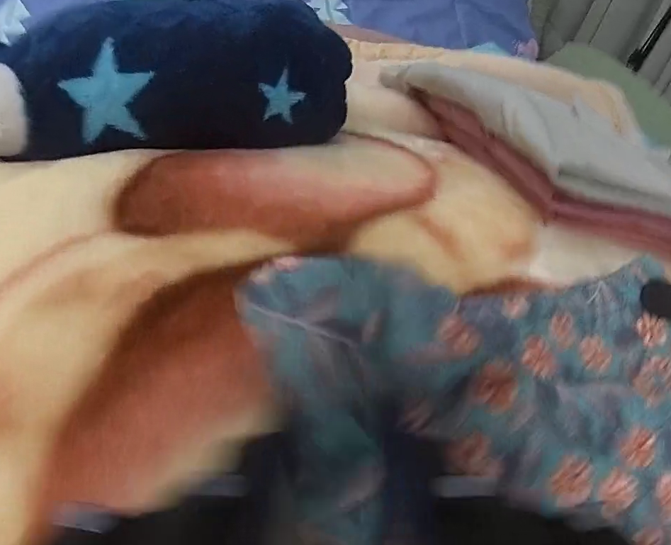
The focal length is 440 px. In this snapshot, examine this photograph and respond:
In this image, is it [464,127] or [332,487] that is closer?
[332,487]

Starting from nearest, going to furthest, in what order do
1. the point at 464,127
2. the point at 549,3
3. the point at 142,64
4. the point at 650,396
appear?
the point at 650,396 < the point at 142,64 < the point at 464,127 < the point at 549,3

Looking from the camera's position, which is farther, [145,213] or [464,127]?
[464,127]

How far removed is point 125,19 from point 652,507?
319mm

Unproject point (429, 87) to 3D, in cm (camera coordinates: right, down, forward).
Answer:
(8.6, -17.2, 37.3)

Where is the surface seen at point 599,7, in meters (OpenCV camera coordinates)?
(0.817, -0.847, 0.994)

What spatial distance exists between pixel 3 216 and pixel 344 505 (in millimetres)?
159

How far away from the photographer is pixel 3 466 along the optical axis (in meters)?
0.080

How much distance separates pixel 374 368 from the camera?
12.5cm

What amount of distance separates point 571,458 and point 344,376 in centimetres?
8.3

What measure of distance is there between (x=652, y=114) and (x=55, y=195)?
1119 millimetres

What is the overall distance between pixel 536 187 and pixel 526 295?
4.47 inches

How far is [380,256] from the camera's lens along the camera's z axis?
173 millimetres

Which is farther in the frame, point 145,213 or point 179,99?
point 179,99

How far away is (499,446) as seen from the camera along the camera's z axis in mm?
122

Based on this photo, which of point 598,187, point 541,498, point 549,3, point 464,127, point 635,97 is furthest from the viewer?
point 549,3

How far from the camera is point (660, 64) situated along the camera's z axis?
0.867 m

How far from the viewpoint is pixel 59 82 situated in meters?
0.176

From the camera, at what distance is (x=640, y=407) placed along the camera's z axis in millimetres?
142

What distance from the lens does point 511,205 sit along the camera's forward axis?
0.234 metres

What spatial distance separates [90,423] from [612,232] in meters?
0.308

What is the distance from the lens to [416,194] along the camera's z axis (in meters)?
0.213

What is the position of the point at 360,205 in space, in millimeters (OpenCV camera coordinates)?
(11, -30, 193)
